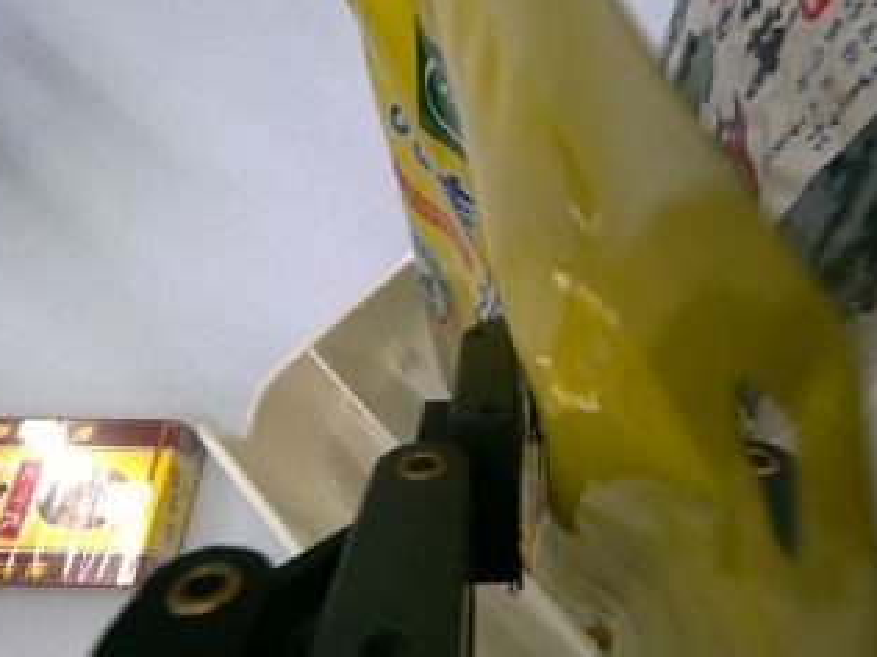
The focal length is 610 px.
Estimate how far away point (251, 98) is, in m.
0.34
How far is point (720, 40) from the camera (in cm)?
16.6
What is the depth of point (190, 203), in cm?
30.2
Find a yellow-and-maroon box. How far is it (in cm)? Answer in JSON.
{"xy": [51, 497], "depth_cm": 21.3}
